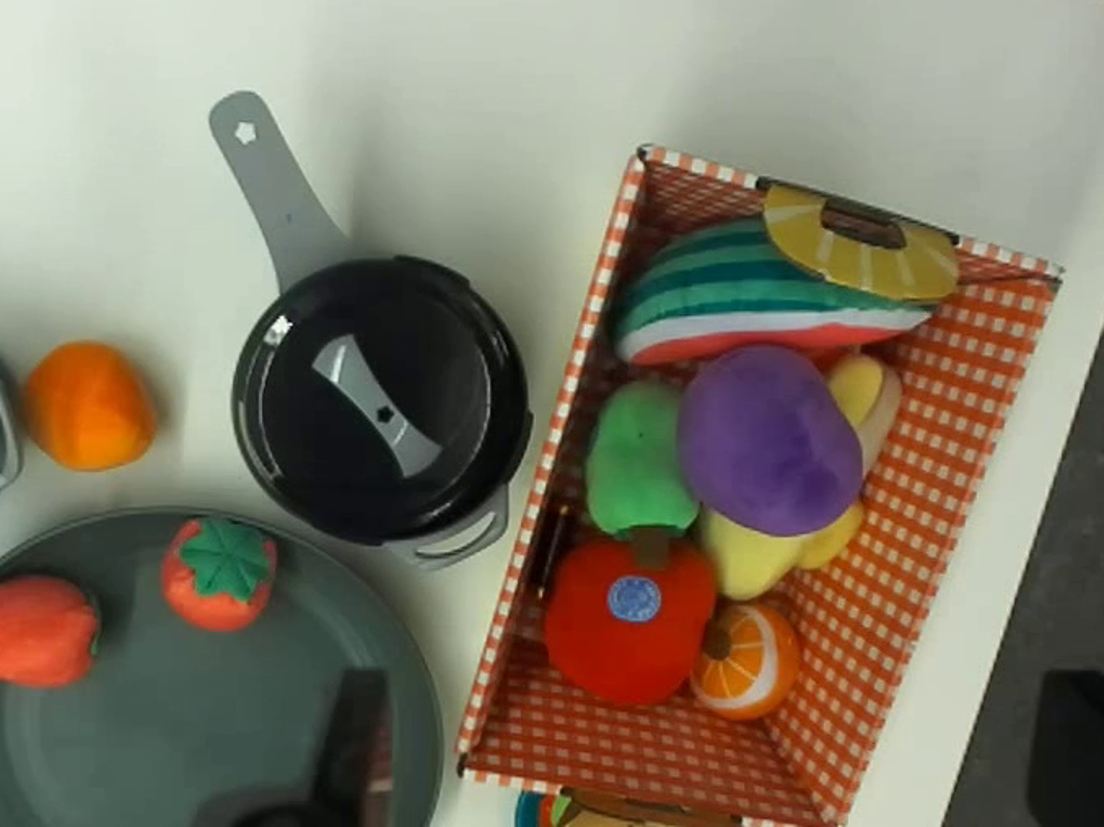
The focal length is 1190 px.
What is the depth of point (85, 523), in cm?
53.1
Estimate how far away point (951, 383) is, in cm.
50.8
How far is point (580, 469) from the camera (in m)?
0.560
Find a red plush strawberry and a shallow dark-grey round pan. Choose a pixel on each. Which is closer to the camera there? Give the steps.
Red plush strawberry: pixel (220, 555), depth ≈ 52.4 cm
Shallow dark-grey round pan: pixel (90, 759), depth ≈ 59.7 cm
Comparison: 52.4 < 59.7
Answer: red plush strawberry
